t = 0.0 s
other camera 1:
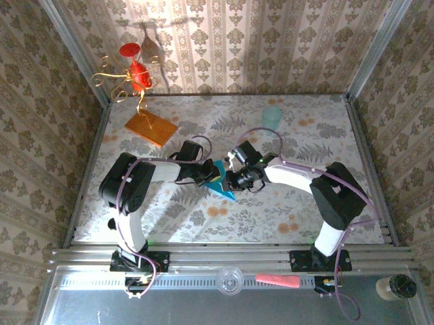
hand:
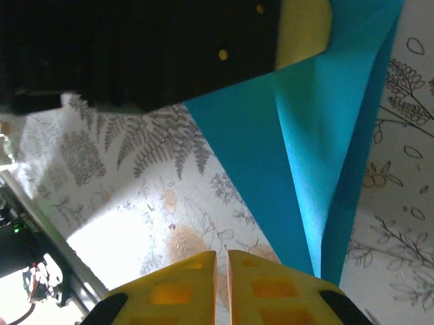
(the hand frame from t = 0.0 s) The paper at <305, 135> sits 4.5 in from the camera.
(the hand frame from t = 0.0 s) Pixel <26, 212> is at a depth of 14.0 in.
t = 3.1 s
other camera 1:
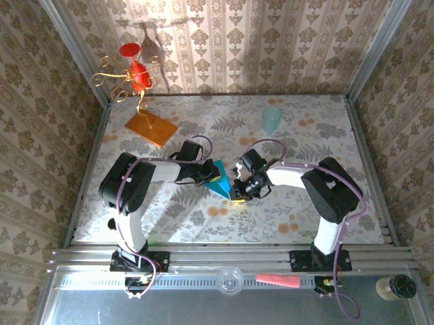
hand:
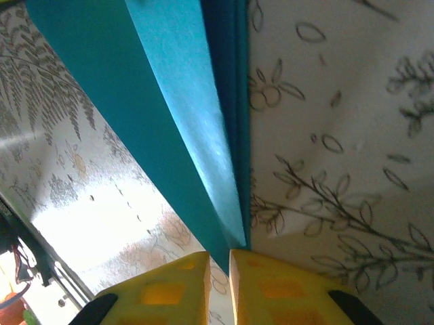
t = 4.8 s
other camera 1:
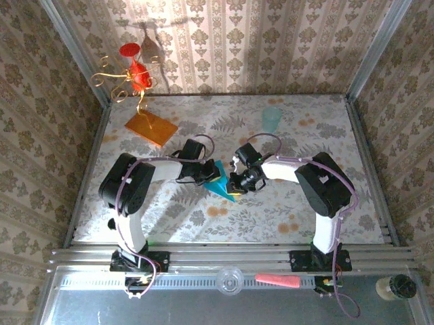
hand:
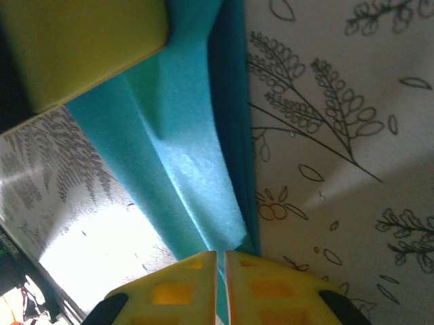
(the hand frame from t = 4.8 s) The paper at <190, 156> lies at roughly 3.3 in from the camera.
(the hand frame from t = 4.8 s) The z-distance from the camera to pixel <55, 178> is 6.6 in.
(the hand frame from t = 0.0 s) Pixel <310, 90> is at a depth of 4.3 in.
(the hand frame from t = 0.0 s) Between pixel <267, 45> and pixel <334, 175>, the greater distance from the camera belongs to pixel <334, 175>.
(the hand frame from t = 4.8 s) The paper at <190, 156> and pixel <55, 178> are 5.0 in apart.
